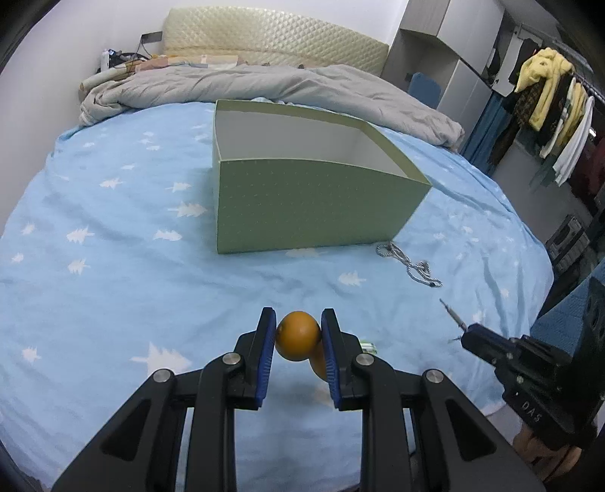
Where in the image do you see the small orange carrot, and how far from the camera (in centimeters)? I can't spot any small orange carrot.
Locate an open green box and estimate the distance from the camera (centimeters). (302,197), 21 cm
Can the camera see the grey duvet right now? yes
